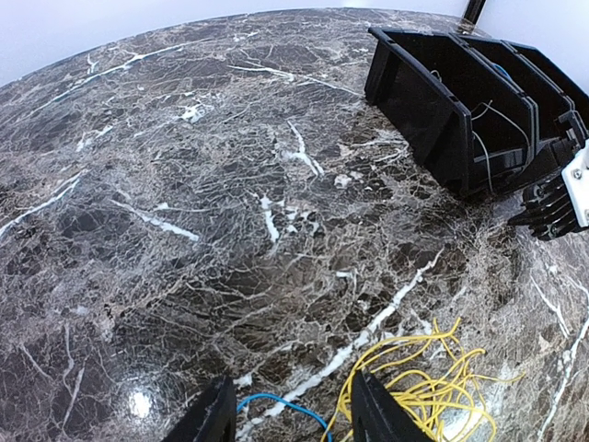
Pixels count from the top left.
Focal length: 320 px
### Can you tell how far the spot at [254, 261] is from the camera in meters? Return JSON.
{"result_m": 0.211}

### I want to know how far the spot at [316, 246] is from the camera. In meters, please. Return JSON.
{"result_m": 0.222}

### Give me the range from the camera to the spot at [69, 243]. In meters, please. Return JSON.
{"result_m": 0.205}

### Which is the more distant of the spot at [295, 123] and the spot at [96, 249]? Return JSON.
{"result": "spot at [295, 123]"}

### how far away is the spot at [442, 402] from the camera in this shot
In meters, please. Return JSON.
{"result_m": 0.165}

